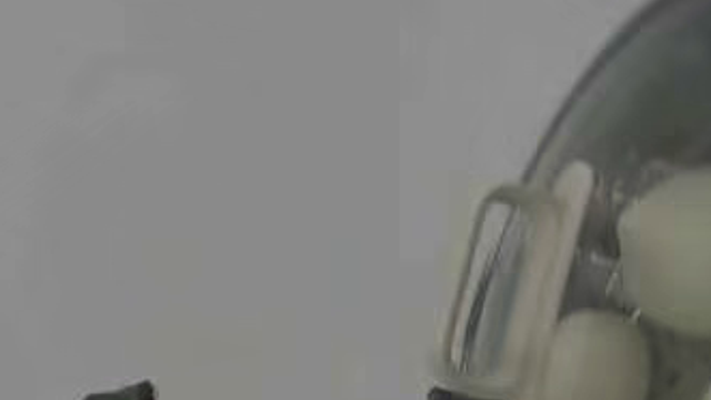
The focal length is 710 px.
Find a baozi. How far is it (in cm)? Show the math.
Position in the image: (703, 248)
Opposite edges: (702, 168), (702, 336)
Apparent span = 336 - 168 = 168 px
Physical span ≈ 7.8 cm
Depth = focal length * physical span / apparent span = 710 * 7.8 / 168 = 33.0 cm
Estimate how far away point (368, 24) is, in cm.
60.4
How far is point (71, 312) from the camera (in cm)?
59.8
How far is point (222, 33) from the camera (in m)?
0.621
